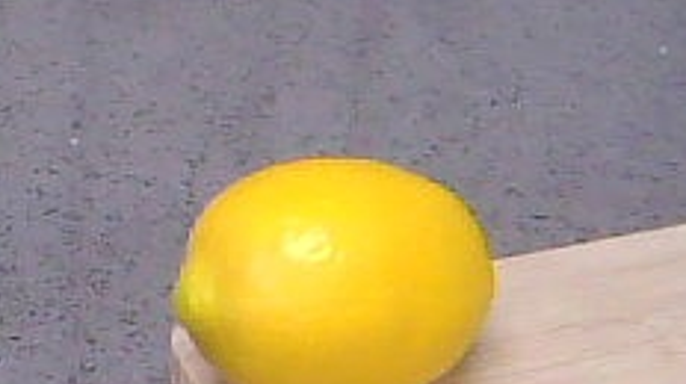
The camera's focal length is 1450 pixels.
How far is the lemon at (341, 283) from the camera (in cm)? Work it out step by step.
Physical size ~ 8.0 cm
Edges: (178, 283), (495, 283)
Apparent size = 495 - 178 = 317 px
Depth = focal length * physical size / apparent size = 1450 * 8.0 / 317 = 36.6 cm
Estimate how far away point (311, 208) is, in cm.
35.3
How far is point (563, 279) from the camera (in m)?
0.43
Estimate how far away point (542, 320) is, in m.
0.41
